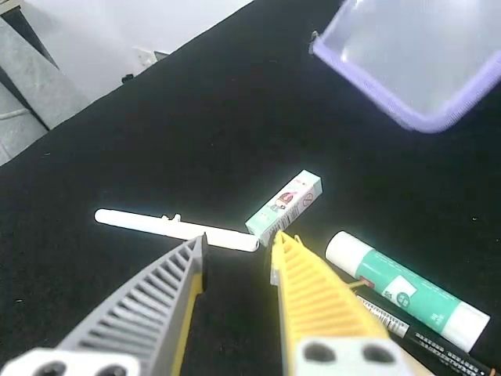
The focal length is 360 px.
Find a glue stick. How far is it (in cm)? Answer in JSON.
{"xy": [456, 320], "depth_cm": 16.9}
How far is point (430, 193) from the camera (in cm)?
24.1
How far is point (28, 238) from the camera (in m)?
0.328
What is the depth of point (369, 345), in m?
0.077
